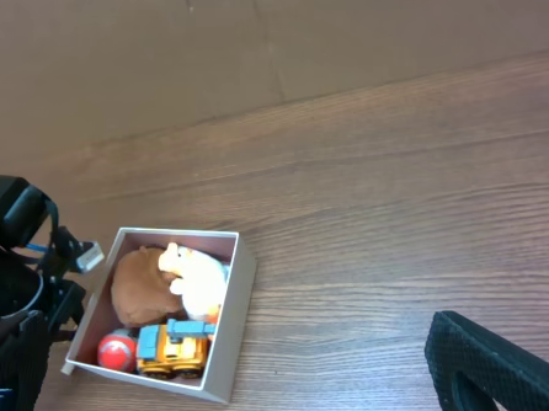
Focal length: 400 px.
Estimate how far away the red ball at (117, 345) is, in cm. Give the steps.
Actual size ≈ 4.9 cm
Opposite edges: (117, 330), (117, 369)
Size in pixels = 369 - 330 = 39 px
Depth = focal length · actual size / size in pixels = 400 · 4.9 / 39 = 50.3 cm
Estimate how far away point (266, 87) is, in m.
0.747
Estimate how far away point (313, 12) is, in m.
0.621
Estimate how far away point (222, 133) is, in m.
0.780
